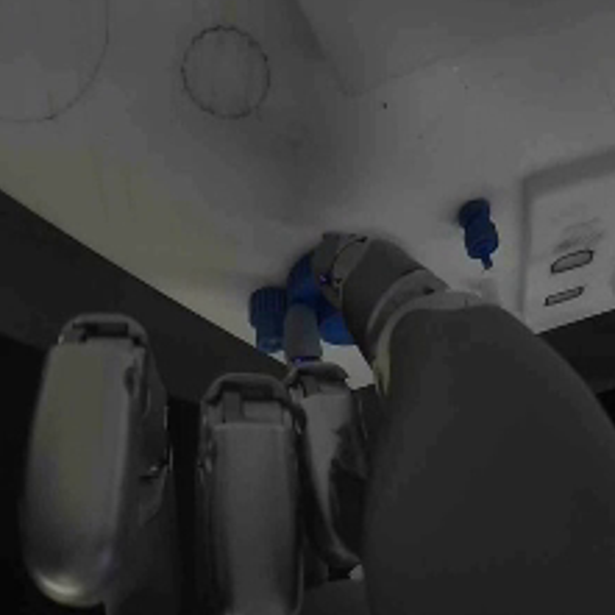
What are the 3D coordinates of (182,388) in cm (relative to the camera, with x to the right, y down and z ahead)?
(-10.2, 5.0, 29.4)

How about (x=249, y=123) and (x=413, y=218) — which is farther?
(x=413, y=218)

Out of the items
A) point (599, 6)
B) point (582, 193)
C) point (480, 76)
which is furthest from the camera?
point (582, 193)

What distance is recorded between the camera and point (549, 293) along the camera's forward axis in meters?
0.182

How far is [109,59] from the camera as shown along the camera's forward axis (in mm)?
84

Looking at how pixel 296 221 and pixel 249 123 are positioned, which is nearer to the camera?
pixel 249 123

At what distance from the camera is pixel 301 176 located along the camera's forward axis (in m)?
0.124

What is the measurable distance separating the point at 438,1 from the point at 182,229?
0.108m

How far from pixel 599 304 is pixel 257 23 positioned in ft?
0.845

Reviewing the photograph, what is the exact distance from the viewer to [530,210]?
12.9 centimetres

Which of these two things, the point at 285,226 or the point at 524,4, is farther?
the point at 285,226

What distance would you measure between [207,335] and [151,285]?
0.176ft

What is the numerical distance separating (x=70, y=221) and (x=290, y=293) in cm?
9.4

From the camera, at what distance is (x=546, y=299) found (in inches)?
7.40

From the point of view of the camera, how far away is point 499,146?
11.2 centimetres

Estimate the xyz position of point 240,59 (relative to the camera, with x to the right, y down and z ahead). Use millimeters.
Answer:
(-19, -51, 89)

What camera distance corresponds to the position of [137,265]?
0.508 ft

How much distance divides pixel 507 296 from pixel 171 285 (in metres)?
0.180

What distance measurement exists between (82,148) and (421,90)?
10.2cm

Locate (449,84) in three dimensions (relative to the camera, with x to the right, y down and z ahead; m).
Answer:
(0.038, -0.052, 0.095)

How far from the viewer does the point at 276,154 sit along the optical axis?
11.6 cm

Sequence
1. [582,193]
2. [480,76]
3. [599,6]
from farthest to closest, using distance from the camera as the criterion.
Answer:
[582,193], [480,76], [599,6]

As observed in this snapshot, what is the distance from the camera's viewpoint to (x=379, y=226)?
0.484 feet
